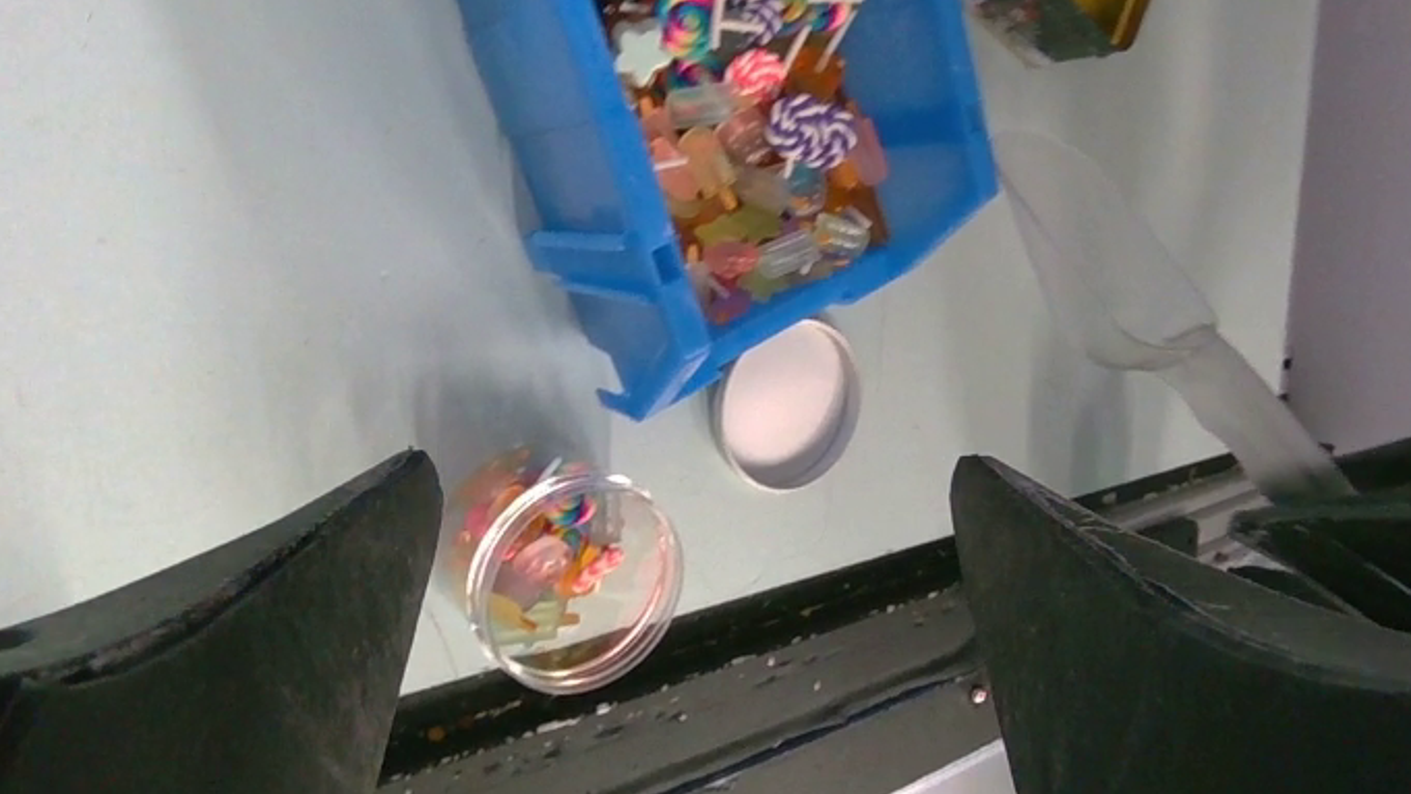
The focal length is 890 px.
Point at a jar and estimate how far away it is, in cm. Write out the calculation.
Location: (558, 569)
Opposite edges: (492, 460), (631, 669)
Apparent size = sqrt((631 - 492)**2 + (669 - 460)**2) = 251 px
Physical size ~ 10.0 cm
Depth = focal length * physical size / apparent size = 890 * 10.0 / 251 = 35.5 cm
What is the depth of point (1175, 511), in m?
0.656
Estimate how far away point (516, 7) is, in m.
0.286
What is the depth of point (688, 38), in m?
0.329
